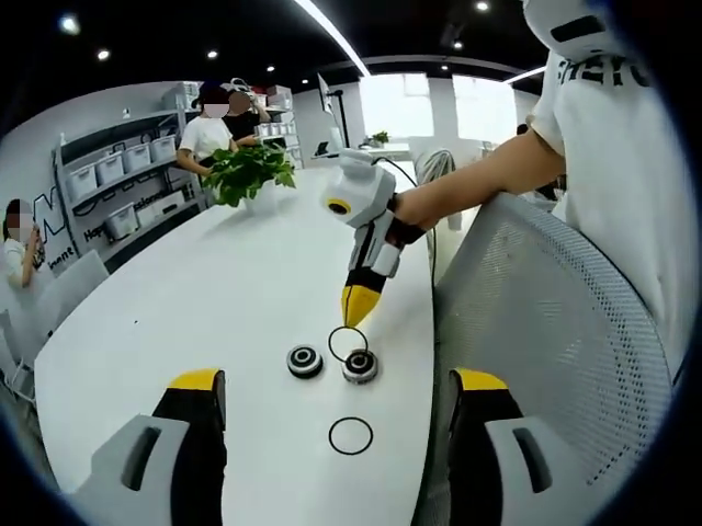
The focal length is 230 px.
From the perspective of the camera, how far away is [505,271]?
22.3cm

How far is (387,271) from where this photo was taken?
0.240 meters

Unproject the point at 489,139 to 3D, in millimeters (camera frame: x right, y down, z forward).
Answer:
(3418, -3084, 4167)

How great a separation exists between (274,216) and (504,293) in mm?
777

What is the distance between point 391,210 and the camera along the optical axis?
0.245m

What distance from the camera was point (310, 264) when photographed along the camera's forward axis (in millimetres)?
479

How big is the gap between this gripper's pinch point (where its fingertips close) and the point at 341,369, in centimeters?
15.7

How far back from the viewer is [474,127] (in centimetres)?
415.5

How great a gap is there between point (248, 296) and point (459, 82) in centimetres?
620.4

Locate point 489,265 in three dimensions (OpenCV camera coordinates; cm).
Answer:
(17.9, -0.3, 25.3)

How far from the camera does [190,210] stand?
7.419ft

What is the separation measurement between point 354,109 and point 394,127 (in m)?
1.067

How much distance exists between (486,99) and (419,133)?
2.055 meters

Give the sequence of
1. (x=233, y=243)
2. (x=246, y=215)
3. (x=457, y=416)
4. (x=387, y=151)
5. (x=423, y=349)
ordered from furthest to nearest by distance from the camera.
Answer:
(x=387, y=151) → (x=246, y=215) → (x=233, y=243) → (x=423, y=349) → (x=457, y=416)

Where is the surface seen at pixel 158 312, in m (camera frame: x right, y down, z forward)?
(-0.423, 0.100, 0.386)

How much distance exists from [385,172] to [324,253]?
0.294 meters

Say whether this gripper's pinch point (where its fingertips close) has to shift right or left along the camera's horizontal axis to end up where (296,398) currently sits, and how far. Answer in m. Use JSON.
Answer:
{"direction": "left", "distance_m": 0.061}

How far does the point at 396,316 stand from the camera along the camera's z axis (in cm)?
32.6

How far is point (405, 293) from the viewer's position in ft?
1.209

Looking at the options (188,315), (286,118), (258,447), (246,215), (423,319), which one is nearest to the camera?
(258,447)

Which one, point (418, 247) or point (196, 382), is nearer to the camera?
point (196, 382)

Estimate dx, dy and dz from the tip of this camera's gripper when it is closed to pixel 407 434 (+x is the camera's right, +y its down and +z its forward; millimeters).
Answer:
(56, 105, 64)

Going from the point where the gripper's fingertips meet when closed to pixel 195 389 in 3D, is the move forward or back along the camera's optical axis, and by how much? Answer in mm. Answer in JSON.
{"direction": "back", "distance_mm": 40}

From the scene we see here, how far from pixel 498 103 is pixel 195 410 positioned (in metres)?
6.491

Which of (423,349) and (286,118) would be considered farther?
(286,118)

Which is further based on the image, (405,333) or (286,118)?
(286,118)

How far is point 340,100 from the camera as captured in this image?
1782 mm
